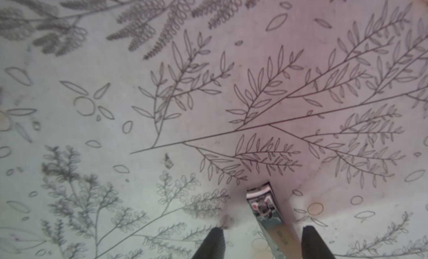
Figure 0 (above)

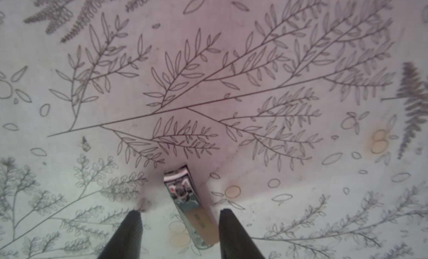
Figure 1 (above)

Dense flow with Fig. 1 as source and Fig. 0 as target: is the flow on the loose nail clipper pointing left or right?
Right
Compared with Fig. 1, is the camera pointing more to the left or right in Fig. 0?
Left
